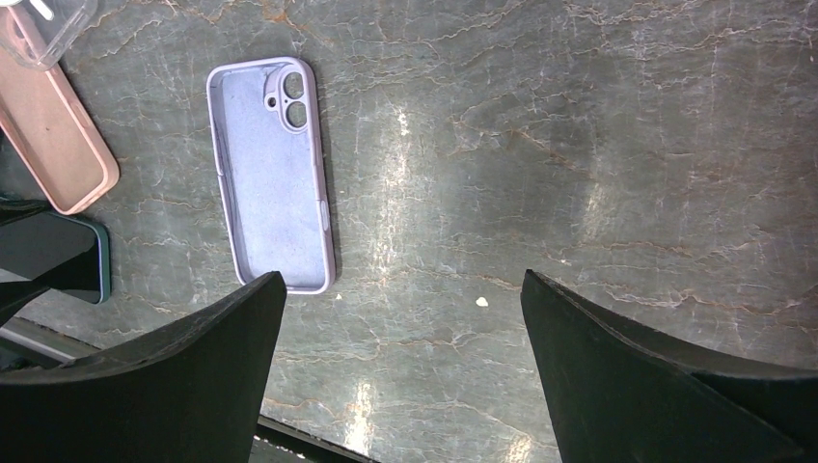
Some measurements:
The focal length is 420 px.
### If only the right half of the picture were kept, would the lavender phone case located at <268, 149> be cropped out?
Yes

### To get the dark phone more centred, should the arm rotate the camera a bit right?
No

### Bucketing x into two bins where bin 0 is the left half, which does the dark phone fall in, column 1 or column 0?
Column 0

